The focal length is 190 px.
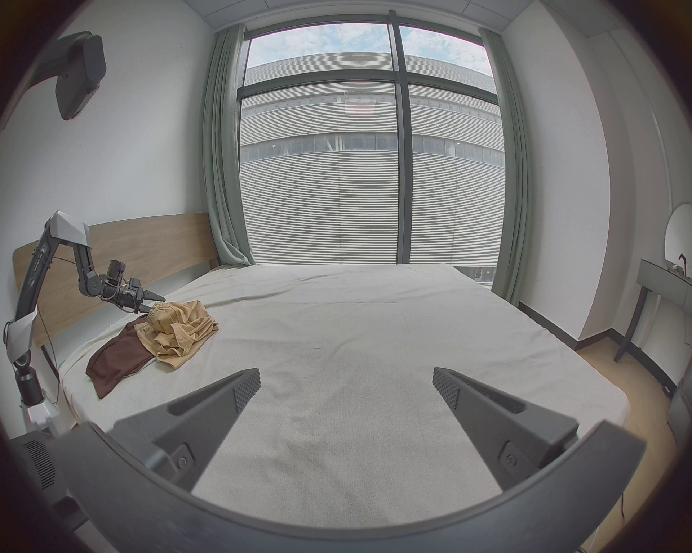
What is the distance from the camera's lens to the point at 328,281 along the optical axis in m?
1.093

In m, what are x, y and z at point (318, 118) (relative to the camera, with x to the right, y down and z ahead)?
(-0.219, -1.302, 1.245)

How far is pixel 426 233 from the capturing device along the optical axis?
141.3cm

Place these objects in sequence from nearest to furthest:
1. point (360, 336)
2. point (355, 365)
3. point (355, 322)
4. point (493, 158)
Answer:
point (355, 365), point (360, 336), point (355, 322), point (493, 158)

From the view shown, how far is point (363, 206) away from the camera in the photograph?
1.455m

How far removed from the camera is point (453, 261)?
4.817 ft

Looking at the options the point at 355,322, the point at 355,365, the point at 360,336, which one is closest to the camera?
the point at 355,365

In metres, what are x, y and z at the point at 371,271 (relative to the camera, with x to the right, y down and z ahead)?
(0.172, -0.035, 1.246)

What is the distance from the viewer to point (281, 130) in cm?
125.9

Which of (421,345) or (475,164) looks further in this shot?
(475,164)

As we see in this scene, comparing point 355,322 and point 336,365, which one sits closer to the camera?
point 336,365

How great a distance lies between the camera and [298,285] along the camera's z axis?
1023mm

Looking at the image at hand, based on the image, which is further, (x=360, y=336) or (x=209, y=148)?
(x=209, y=148)

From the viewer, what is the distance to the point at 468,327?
0.578 meters

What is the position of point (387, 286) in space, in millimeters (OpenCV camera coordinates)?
(229, 49, 989)

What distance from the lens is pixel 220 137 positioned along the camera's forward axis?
1.105 metres

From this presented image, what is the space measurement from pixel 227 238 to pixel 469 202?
202.3cm

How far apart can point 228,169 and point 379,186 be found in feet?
4.018

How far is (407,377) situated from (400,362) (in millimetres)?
56

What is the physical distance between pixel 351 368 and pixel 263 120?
1897 millimetres

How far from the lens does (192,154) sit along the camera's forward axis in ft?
3.537

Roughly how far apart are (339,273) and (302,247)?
18.74 inches

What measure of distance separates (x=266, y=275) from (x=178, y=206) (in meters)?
0.891
